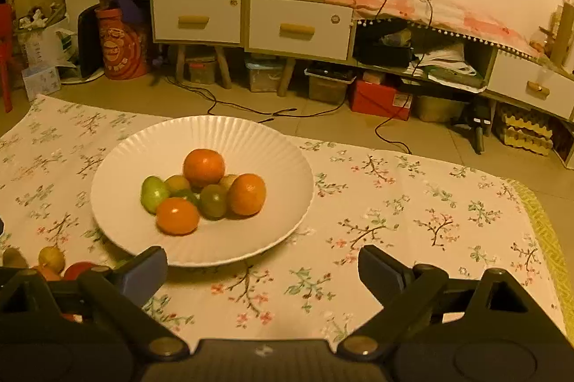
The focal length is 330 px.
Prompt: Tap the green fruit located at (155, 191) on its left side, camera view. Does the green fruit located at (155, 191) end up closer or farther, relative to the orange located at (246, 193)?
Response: Closer.

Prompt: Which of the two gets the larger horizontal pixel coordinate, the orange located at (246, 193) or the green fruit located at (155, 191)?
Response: The orange.

